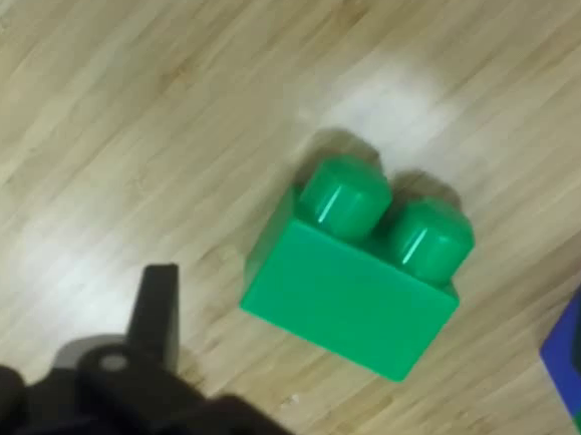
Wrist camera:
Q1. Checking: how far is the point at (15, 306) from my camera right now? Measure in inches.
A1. Approximately 11.2 in

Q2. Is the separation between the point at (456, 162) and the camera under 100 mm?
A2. No

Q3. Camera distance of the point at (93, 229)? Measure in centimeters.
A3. Approximately 27.1 cm

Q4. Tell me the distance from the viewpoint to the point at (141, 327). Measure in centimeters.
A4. Approximately 12.7 cm

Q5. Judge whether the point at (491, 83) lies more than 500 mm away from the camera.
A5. No

